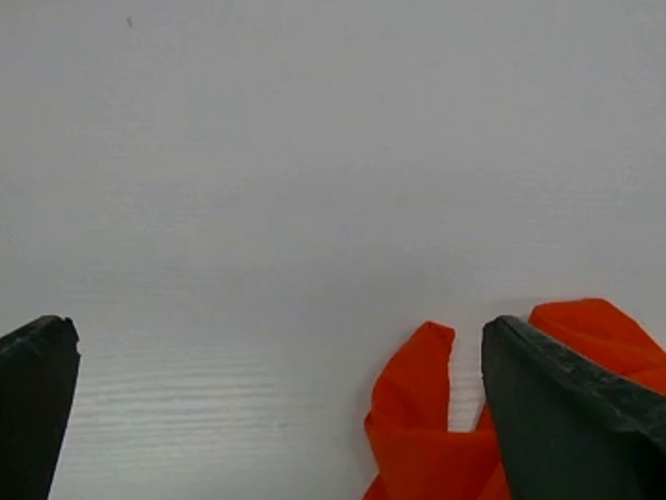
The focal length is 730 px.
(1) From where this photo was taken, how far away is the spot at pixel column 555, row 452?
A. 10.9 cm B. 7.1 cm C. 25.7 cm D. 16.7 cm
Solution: A.
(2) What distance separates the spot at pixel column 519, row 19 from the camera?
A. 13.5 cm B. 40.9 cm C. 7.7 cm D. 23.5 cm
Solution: B.
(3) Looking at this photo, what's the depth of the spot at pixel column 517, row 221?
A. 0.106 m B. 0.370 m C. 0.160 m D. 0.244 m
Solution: B.
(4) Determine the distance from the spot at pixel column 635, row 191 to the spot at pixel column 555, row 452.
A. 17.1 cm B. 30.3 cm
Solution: B.
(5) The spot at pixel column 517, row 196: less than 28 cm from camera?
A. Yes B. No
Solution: B.
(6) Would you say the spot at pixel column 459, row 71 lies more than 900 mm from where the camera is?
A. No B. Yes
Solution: A.
